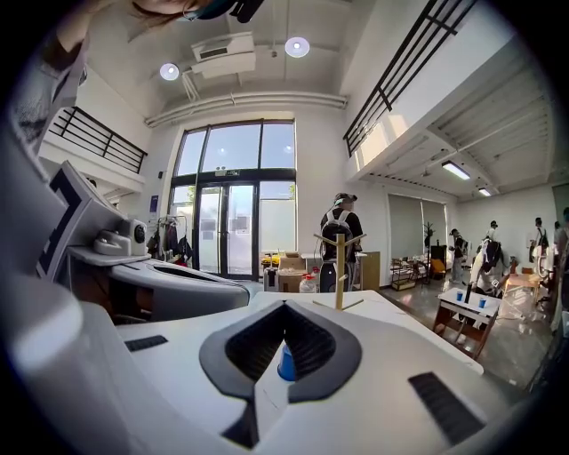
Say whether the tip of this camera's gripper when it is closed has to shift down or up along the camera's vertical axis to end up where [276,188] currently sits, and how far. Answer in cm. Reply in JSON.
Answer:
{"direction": "up", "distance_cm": 107.0}

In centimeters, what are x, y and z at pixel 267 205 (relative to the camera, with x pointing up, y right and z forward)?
(58.8, -45.2, 318.3)

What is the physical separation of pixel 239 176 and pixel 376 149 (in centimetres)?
295.5

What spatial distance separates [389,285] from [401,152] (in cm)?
318.2

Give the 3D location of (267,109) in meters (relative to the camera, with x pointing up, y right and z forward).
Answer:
(3.349, -0.522, 2.979)

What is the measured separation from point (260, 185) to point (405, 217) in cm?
413.2

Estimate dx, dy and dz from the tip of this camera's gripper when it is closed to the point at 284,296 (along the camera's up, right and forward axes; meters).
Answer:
(-0.320, -0.004, 0.606)

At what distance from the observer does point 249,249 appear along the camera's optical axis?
3.101m

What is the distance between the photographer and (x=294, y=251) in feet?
10.188

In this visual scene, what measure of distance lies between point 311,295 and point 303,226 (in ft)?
7.416

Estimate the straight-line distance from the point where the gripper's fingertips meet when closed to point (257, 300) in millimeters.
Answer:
643

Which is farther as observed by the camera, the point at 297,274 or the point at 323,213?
the point at 323,213

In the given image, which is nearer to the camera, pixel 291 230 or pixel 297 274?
pixel 297 274

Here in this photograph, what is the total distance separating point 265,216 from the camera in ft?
10.387

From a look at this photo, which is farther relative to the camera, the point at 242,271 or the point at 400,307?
the point at 242,271

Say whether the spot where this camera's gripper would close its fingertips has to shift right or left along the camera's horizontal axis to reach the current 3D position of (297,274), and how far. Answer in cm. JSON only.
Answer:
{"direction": "right", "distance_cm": 19.4}

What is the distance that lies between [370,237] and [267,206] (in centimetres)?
261.2

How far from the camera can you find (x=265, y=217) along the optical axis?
10.382 ft

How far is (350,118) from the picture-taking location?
2.703m

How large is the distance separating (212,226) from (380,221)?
13.674 feet

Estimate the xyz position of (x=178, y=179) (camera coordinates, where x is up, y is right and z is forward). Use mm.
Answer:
(1417, -3031, 3063)

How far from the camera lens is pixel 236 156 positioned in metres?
3.190

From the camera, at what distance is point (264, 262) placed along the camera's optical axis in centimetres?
276.0

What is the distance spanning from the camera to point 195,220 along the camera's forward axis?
3033mm

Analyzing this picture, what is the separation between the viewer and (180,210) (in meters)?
3.083
